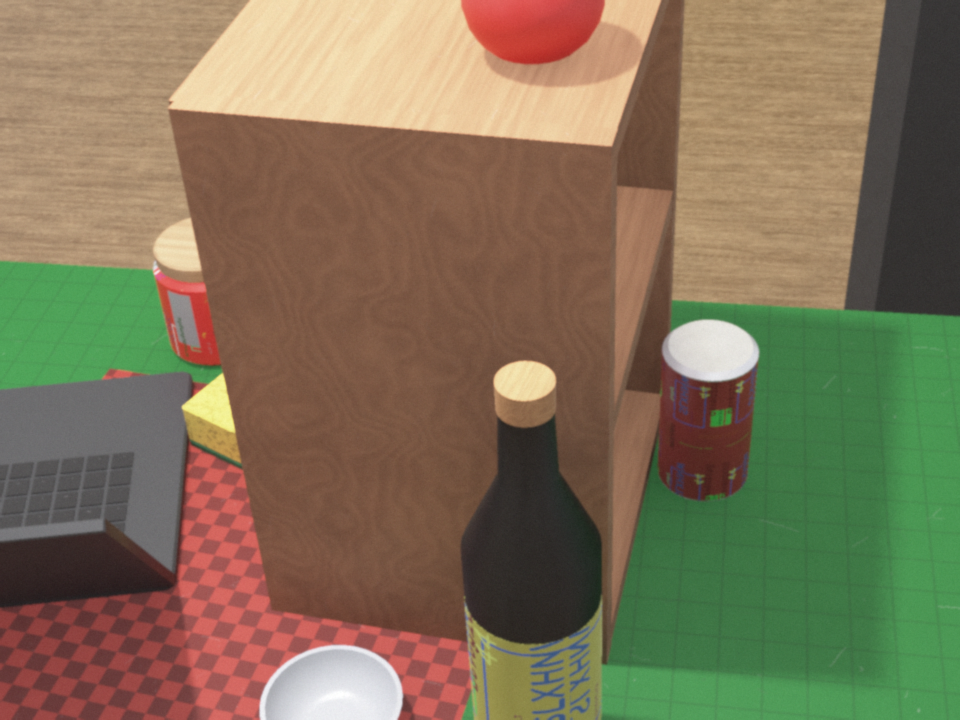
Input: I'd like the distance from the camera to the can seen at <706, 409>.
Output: approx. 1003 millimeters
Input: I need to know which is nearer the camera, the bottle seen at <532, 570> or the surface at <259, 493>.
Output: the bottle seen at <532, 570>
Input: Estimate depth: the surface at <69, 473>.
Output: approx. 1103 millimeters
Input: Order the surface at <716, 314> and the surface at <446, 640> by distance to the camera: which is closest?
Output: the surface at <446, 640>
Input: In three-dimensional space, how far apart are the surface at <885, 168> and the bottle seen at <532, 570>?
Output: approx. 1447 millimeters
